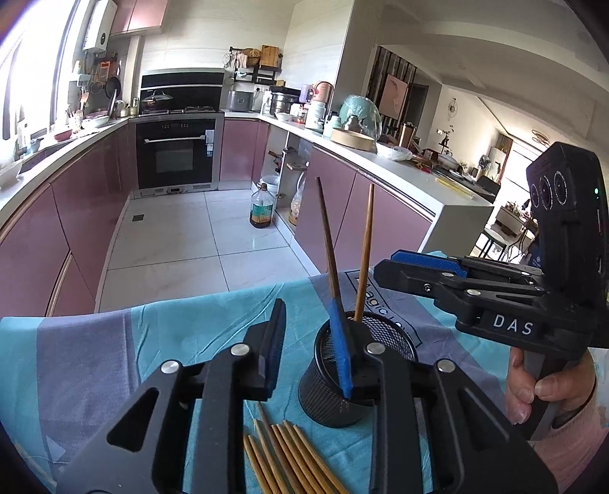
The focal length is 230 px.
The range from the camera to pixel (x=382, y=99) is 293.6 centimeters.
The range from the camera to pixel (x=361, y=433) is 18.3 centimeters.
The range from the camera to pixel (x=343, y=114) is 144.1 centimeters.
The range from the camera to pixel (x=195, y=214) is 178.7 centimeters.
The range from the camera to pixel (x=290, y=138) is 151.0 centimeters.
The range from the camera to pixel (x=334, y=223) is 114.6 centimeters.
